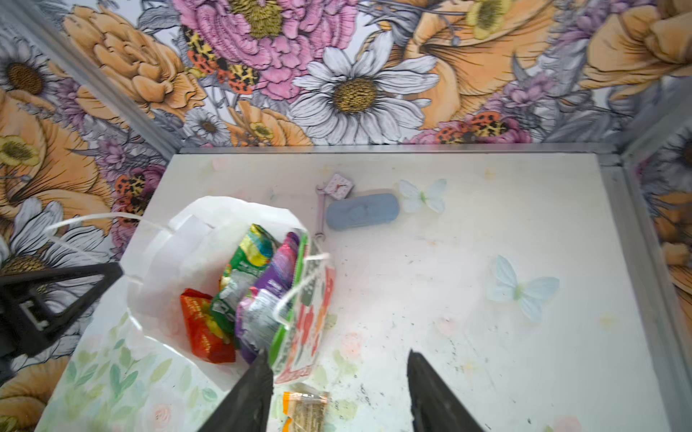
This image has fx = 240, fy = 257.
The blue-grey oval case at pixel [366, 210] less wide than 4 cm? Nope.
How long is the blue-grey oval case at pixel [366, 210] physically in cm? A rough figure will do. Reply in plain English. The true length of the blue-grey oval case at pixel [366, 210], not its pixel size, is 16 cm.
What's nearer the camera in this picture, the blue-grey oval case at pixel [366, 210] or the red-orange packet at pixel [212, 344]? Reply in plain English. Of the blue-grey oval case at pixel [366, 210] and the red-orange packet at pixel [212, 344], the camera is closer to the red-orange packet.
